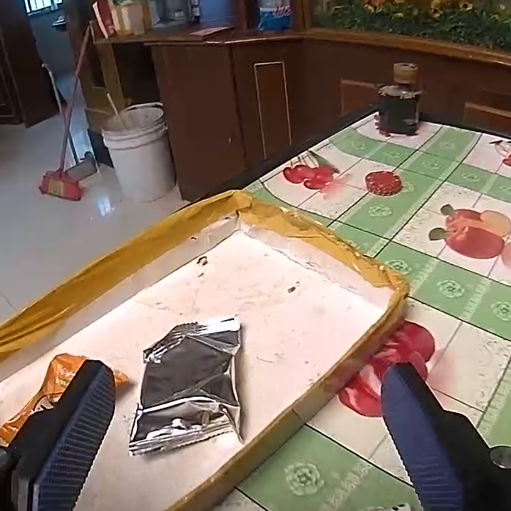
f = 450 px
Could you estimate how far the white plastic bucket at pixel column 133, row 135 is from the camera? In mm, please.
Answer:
1861 mm
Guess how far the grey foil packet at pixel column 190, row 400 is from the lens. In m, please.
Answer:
0.255 m
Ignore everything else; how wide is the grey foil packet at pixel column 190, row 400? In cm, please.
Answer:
5.9 cm
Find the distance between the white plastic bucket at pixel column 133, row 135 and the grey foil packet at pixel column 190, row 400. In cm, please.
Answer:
176.5 cm
